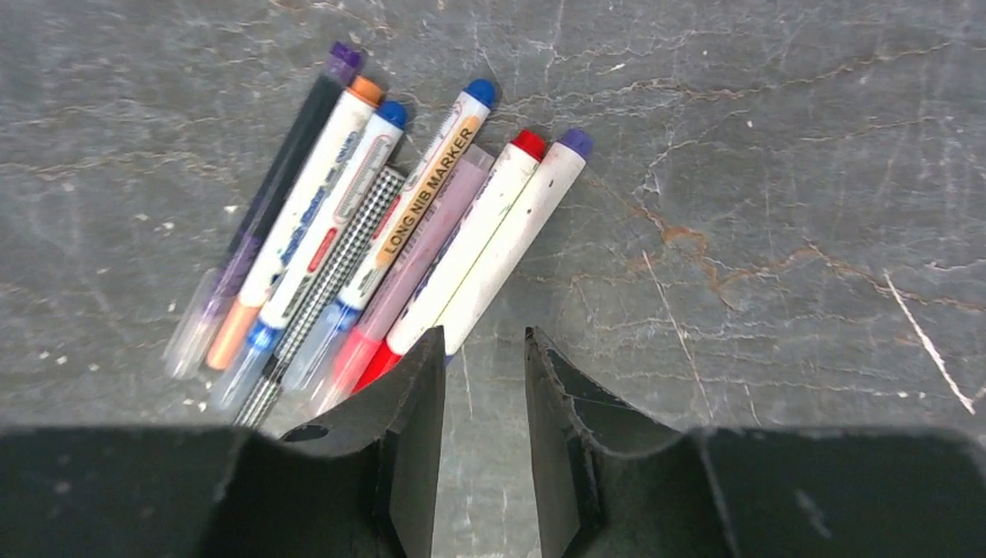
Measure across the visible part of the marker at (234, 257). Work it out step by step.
True span ≈ 14.3 cm
Edges: (172, 374), (348, 46)
Apparent span = √((348 − 172)² + (374 − 46)²) = 372 px
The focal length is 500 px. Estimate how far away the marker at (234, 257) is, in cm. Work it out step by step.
Depth = focal length × true span ÷ apparent span = 500 × 14.3 ÷ 372 = 19.2 cm
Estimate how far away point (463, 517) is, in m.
0.213
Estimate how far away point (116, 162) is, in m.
0.188
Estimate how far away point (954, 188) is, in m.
0.177
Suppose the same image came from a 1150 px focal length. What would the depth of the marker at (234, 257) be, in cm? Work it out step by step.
Depth = focal length × true span ÷ apparent span = 1150 × 14.3 ÷ 372 = 44.2 cm
